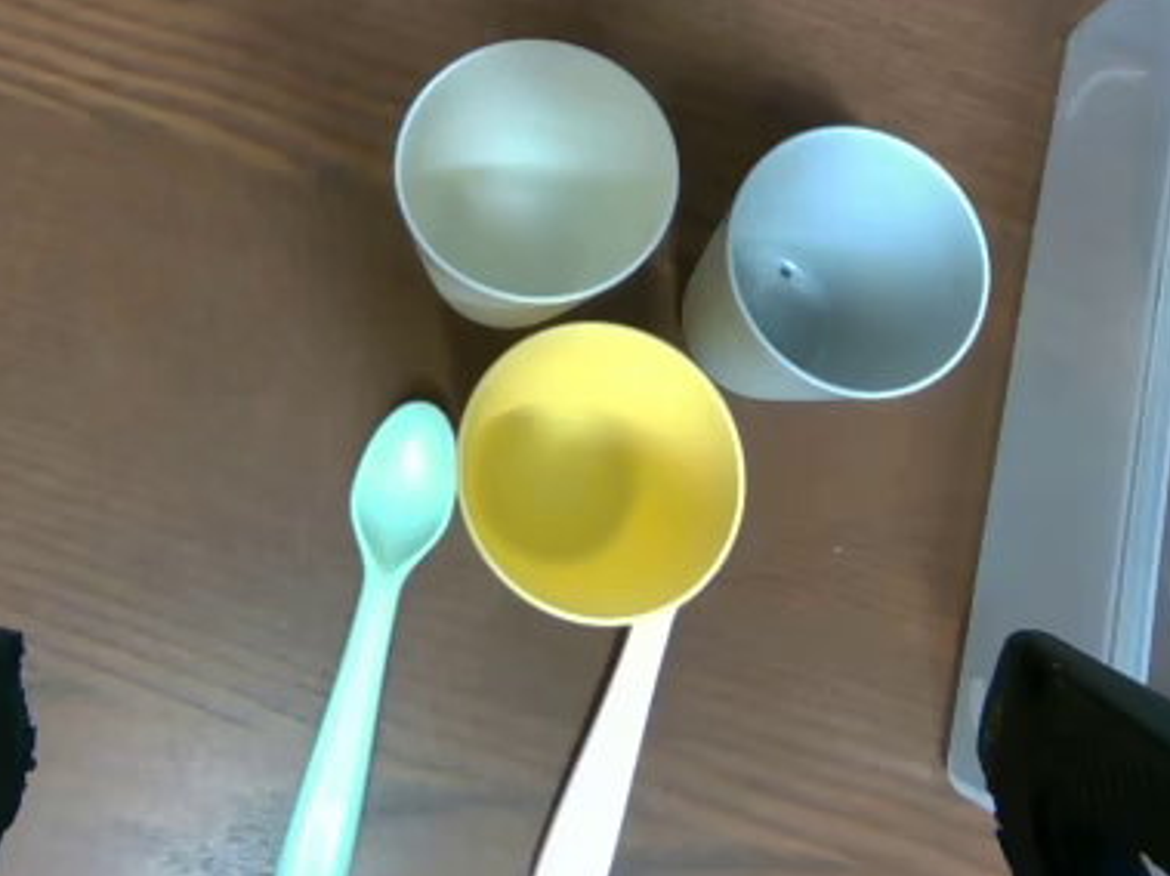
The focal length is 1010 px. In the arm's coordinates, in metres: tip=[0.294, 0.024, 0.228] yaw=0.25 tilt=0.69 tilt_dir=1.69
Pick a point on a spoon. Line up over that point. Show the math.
Spoon: pixel (405, 479)
Where the gripper would land: (405, 601)
Error right in the image: about 0.000 m
Error up in the image: about 0.039 m
Image right, in the arm's axes = (cos(yaw), sin(yaw)) = (cos(0.25), sin(0.25)) = (0.969, 0.247)
Image up, in the arm's axes = (-sin(yaw), cos(yaw)) = (-0.247, 0.969)
Move = error right * image right + error up * image up = 0.000 * (0.969, 0.247) + 0.039 * (-0.247, 0.969) = (-0.010, 0.038) m
New position = tip + move = (0.294, 0.024) + (-0.010, 0.038) = (0.284, 0.062) m
Distance to move = sqrt((-0.010)^2 + 0.038^2) = 0.039 m
Lined up already (within 0.02 m)? 0.039 >= 0.02, so no
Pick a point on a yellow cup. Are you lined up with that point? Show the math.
Yellow cup: pixel (597, 433)
Where the gripper would land: (405, 601)
Error right in the image: about 0.063 m
Error up in the image: about 0.055 m
Image right, in the arm's axes = (cos(yaw), sin(yaw)) = (cos(0.25), sin(0.25)) = (0.969, 0.247)
Image up, in the arm's axes = (-sin(yaw), cos(yaw)) = (-0.247, 0.969)
Move = error right * image right + error up * image up = 0.063 * (0.969, 0.247) + 0.055 * (-0.247, 0.969) = (0.047, 0.069) m
New position = tip + move = (0.294, 0.024) + (0.047, 0.069) = (0.341, 0.093) m
Distance to move = sqrt(0.047^2 + 0.069^2) = 0.083 m
Lined up (within 0.02 m)? 0.083 >= 0.02, so no
